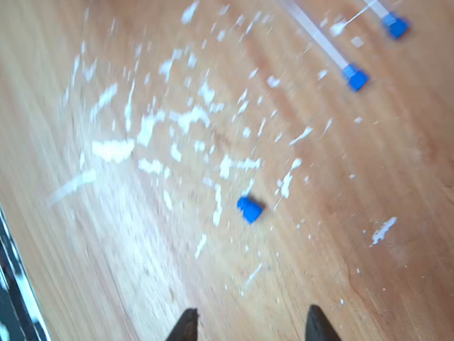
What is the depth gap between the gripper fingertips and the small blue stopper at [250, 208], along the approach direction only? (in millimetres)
139
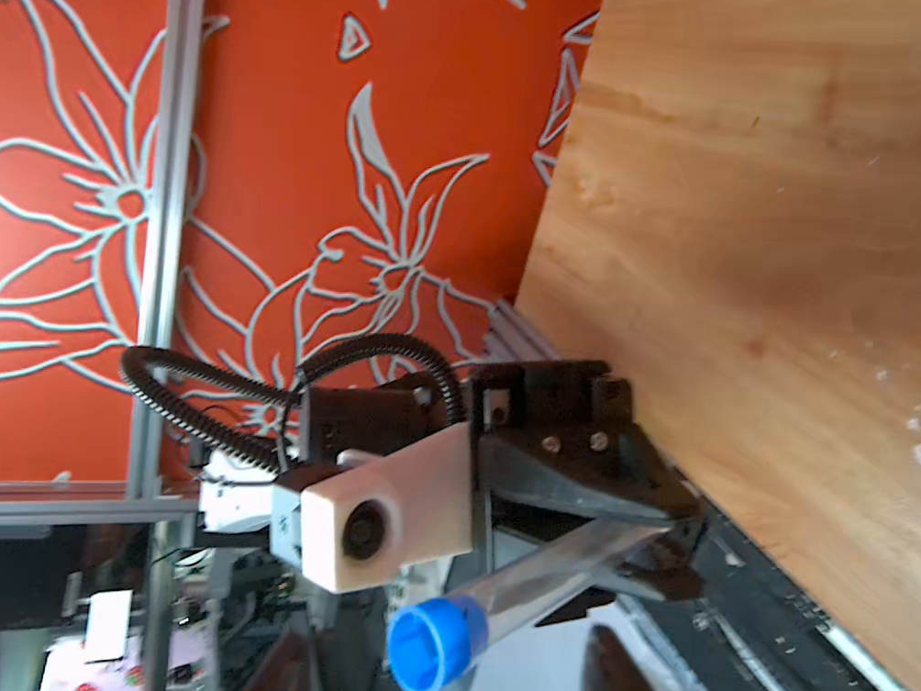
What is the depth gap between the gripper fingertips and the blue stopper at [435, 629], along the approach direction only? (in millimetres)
27
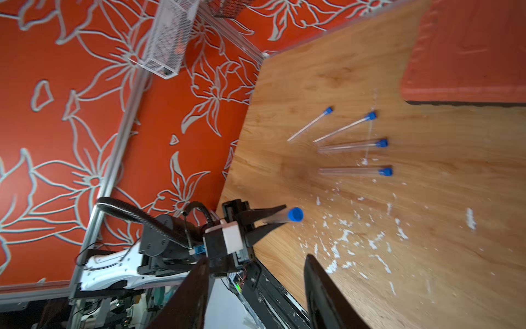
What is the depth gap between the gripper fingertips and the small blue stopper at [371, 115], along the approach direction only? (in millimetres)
352
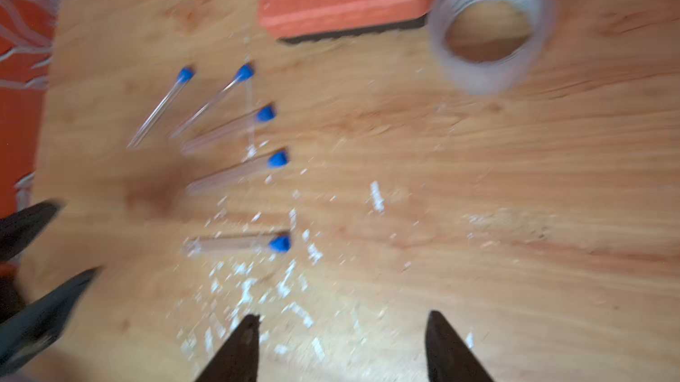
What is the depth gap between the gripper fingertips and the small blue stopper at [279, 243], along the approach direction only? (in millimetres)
201
